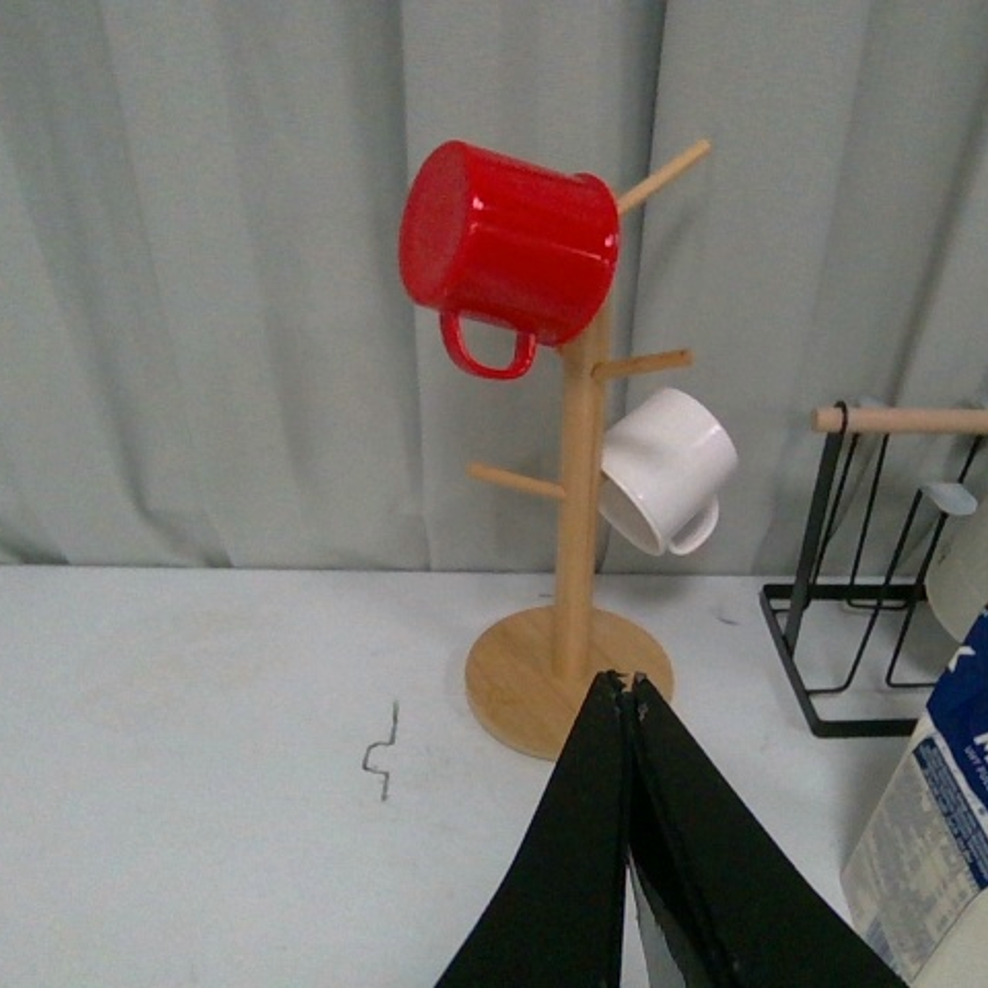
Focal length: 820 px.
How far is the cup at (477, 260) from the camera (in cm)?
34.3
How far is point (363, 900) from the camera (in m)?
0.385
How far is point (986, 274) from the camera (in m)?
0.455
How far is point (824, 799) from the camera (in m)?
0.438
